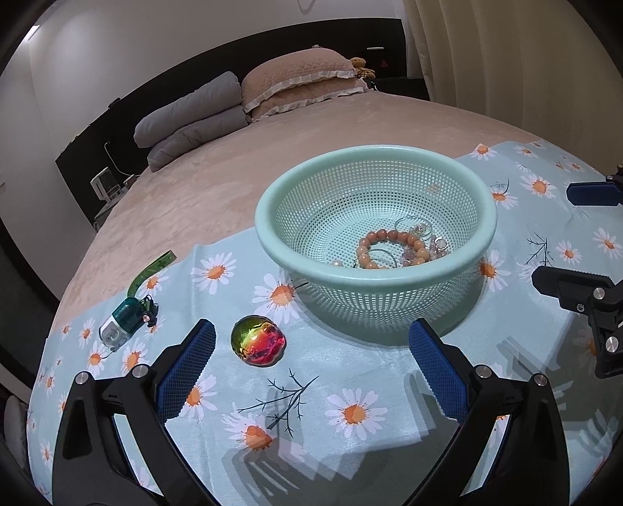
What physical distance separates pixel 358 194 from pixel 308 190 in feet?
0.226

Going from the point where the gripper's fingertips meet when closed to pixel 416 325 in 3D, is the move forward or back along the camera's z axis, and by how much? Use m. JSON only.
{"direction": "back", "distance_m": 0.028}

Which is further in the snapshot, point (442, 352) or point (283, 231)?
point (283, 231)

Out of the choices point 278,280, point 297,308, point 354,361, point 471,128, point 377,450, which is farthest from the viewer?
point 471,128

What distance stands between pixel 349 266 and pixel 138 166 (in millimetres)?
1813

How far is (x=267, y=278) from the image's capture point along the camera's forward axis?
0.810ft

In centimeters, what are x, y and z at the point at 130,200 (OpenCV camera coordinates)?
(-74.2, -21.8, 76.3)

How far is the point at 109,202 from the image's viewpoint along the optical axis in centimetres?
117.1

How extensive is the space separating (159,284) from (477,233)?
14.61 inches

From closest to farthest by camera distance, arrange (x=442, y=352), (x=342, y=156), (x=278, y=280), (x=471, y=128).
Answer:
(x=442, y=352), (x=278, y=280), (x=342, y=156), (x=471, y=128)

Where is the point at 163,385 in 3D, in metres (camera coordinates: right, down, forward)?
(-0.050, 0.044, 0.061)

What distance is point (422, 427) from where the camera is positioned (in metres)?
0.117

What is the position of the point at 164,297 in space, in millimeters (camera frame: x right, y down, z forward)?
(-193, 58, 272)

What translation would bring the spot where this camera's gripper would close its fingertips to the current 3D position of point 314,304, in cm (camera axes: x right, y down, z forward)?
(0.3, 1.1, 8.2)

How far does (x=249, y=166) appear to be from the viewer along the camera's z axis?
0.528 meters

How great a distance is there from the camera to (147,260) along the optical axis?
35.2 cm

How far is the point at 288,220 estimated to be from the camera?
0.245 meters

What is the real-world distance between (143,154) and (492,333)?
1939 millimetres

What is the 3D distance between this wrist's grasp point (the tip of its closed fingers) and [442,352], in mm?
74

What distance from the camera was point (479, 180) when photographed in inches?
6.71

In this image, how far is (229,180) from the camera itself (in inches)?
19.47

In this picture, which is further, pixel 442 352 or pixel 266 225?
pixel 266 225

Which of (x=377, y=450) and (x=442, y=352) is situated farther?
(x=377, y=450)

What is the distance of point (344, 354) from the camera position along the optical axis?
0.173 m

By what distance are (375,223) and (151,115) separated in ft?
4.374

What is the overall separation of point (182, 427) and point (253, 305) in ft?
0.466

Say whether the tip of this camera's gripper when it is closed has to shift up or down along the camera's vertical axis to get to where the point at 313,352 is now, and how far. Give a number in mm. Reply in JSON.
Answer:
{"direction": "down", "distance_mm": 45}
